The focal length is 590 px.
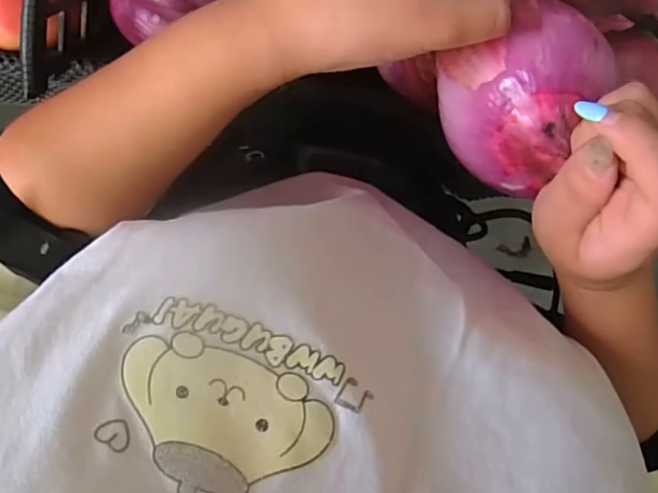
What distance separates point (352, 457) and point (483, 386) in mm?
59

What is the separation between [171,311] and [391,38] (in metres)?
0.121

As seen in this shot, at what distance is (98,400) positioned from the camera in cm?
14.3

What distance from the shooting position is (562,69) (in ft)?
0.703

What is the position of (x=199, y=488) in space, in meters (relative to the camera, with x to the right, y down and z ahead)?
(-0.032, 0.063, 0.140)

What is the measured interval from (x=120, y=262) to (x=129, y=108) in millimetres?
61

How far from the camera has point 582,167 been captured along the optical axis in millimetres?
185

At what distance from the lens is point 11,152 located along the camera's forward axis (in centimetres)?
20.5

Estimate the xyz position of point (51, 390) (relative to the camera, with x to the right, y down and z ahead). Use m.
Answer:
(-0.075, 0.038, 0.142)

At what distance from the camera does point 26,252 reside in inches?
8.24

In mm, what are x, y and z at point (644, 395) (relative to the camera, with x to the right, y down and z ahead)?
(163, 66, 259)

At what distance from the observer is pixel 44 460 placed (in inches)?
5.02

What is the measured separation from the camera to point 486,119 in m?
0.231

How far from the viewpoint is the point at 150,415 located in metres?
0.146

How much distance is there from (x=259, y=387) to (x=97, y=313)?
0.052 m

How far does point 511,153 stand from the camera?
0.234m
